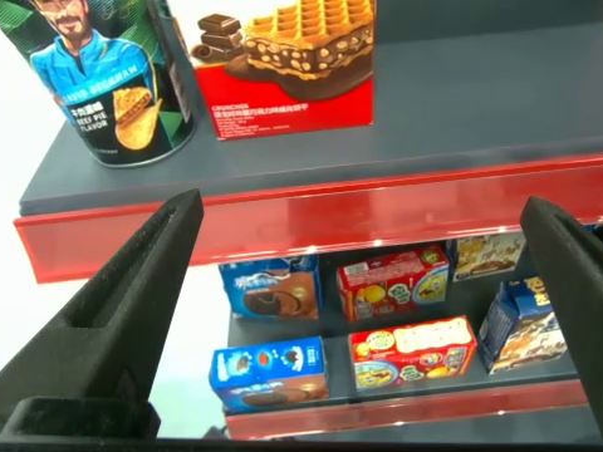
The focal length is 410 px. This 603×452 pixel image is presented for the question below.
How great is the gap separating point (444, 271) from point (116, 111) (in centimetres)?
45.4

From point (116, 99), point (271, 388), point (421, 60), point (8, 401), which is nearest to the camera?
point (8, 401)

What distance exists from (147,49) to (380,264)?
0.411 m

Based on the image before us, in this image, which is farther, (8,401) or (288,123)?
(288,123)

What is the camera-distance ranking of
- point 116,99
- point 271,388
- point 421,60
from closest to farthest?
point 116,99
point 421,60
point 271,388

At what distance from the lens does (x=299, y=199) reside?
22.5cm

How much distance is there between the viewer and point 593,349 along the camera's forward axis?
8.7 cm

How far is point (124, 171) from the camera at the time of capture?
248mm

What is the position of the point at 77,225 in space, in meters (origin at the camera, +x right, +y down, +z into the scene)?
(-0.125, 0.000, 0.238)

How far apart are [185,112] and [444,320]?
39.3cm

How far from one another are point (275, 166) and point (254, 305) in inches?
15.76

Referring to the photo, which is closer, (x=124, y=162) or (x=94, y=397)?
(x=94, y=397)

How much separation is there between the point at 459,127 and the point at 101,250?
21.8 cm

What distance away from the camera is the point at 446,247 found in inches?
23.25

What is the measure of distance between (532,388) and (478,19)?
45.4cm

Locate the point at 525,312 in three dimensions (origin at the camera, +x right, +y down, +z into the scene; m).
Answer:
(0.238, 0.092, 0.419)

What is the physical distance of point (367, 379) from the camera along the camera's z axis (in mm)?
508

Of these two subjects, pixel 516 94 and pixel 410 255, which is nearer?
pixel 516 94

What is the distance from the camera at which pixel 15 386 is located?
0.233 ft

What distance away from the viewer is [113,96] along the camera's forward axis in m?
0.221

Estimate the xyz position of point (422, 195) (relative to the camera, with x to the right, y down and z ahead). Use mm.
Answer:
(66, -17, 221)

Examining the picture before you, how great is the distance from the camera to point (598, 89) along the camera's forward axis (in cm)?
24.2

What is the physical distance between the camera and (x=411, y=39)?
31.0 cm
